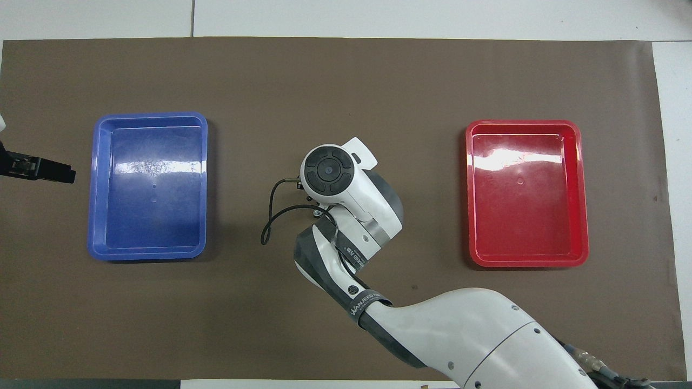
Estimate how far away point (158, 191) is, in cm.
85.3
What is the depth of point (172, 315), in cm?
81.9
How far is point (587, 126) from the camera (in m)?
0.874
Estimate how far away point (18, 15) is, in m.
0.920
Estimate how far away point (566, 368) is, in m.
0.348
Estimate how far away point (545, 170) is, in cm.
85.5
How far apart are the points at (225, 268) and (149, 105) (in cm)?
42.9
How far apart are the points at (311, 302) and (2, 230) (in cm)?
72.8
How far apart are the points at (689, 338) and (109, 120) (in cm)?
139.3
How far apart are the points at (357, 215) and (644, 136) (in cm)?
79.7
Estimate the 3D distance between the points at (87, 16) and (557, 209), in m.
1.224
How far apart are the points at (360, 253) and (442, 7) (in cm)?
70.6
